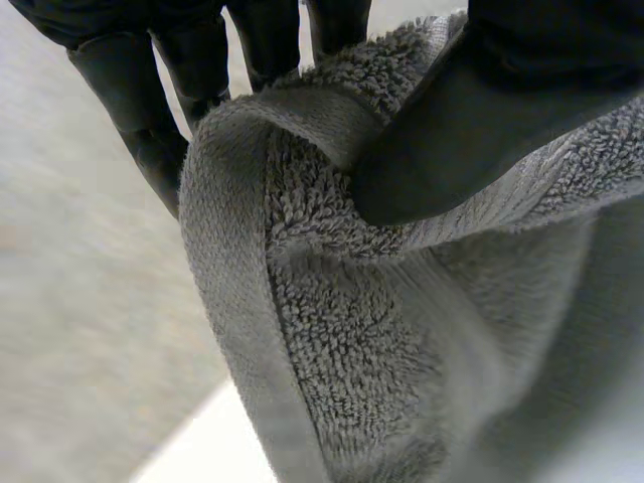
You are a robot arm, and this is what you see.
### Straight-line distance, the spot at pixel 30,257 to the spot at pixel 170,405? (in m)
That's roughly 0.317 m.

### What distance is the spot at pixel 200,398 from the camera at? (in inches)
Looks like 26.6 in.

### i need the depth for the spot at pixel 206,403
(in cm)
I'd estimate 66.5 cm.

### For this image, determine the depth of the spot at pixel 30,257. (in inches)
23.0 in, roughly.

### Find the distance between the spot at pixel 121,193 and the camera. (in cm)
I'd say 64.2 cm.

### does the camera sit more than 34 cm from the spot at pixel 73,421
yes

